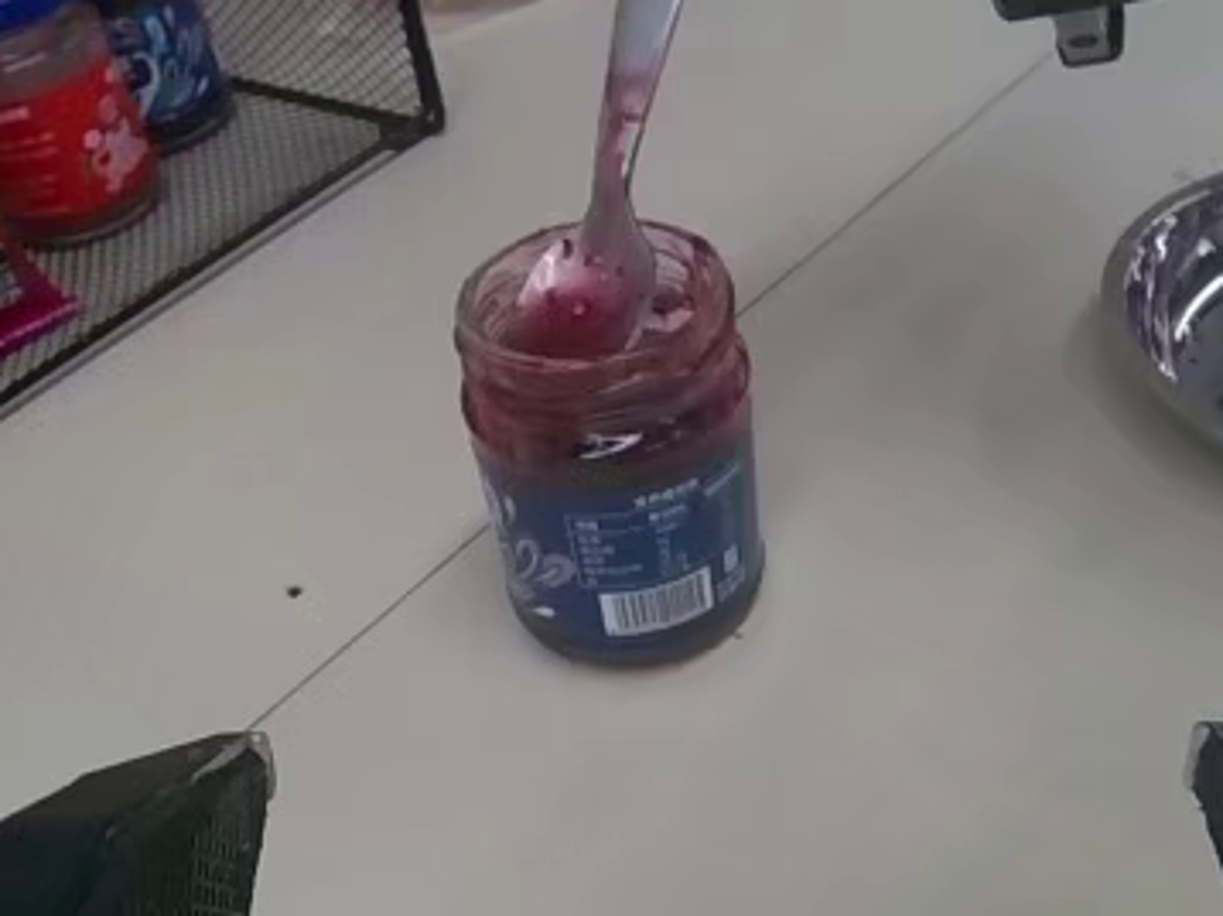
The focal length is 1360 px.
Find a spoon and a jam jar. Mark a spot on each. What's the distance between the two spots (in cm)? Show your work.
Spoon: at (592, 288), depth: about 25.2 cm
Jam jar: at (613, 459), depth: about 25.1 cm
Difference across the image: about 3.2 cm
Depth difference = 25.2 - 25.1 = 0.1 cm
Straight-line distance = sqrt(difference across the image^2 + depth difference^2) = sqrt(3.2^2 + 0.1^2) = 3.2 cm
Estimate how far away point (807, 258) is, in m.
0.399
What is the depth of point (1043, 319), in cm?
36.4
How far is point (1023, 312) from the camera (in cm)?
36.6
